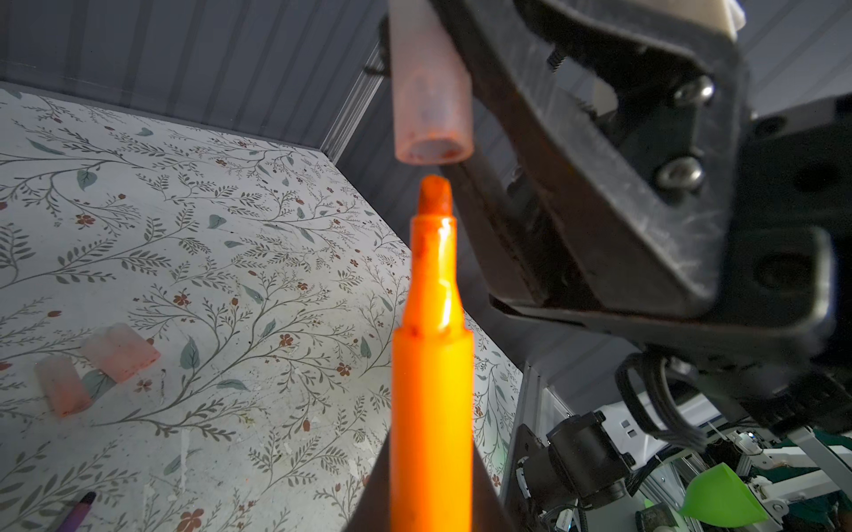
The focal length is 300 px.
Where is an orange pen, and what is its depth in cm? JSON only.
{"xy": [433, 340], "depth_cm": 5.1}
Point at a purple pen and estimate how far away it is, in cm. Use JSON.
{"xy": [84, 503], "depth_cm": 17.6}
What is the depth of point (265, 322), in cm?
34.1
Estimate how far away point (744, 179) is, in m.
0.068
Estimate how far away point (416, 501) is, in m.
0.051
